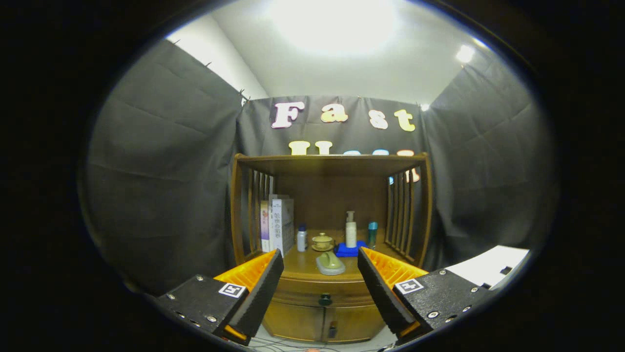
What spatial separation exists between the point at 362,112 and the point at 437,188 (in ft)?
3.244

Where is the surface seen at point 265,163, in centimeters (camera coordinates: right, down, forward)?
(-15.3, -6.5, 45.2)

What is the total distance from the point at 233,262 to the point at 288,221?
73.5 cm

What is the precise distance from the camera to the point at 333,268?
1.287 feet

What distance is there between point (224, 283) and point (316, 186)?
2.221 ft

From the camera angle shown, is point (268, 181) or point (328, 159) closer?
point (328, 159)

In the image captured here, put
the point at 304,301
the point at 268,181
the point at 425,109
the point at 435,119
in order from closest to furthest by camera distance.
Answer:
1. the point at 304,301
2. the point at 268,181
3. the point at 435,119
4. the point at 425,109

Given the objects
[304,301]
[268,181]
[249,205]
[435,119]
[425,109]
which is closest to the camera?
[304,301]

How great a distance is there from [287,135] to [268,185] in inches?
28.45

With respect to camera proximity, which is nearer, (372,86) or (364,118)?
(364,118)

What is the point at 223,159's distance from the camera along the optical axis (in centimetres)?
103.2

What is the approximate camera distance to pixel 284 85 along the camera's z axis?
232.2 centimetres

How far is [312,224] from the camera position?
71.7cm

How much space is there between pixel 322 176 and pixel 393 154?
73.7 centimetres

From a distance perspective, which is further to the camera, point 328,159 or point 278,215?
point 278,215

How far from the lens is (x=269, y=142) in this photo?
1.216 meters

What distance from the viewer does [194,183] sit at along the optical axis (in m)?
0.784

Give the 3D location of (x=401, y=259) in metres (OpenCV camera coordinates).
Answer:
(0.294, 0.307, 0.439)

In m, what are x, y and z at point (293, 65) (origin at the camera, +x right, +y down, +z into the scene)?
(-0.367, -2.090, 1.816)

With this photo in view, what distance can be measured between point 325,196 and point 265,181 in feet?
0.912

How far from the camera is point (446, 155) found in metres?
0.949

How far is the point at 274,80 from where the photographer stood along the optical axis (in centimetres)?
217.7

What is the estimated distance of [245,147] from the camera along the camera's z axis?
1158mm
